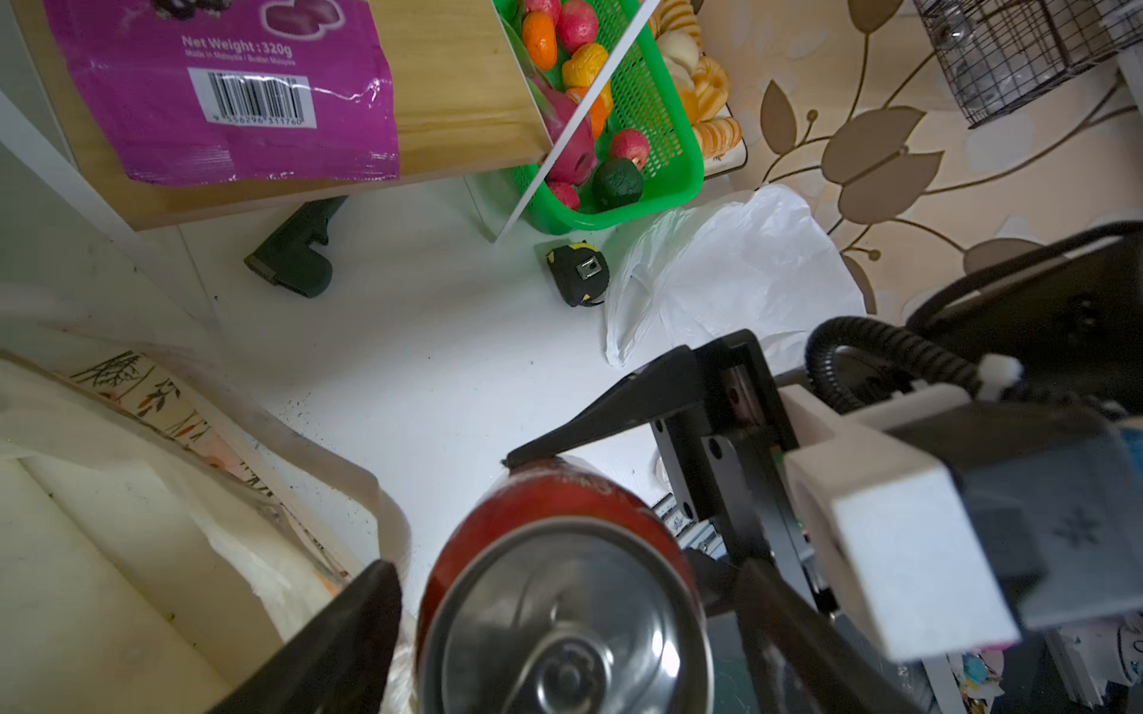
what depth is the white plastic carrier at
Use cm. Digits only.
Answer: 64.6
For my lab report, what is the width of the tape measure? Use cm. Digits only.
Answer: 7.1
how far the tape measure near (578, 281) from the wooden shelf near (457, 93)
Use cm. Digits only.
Answer: 22.8
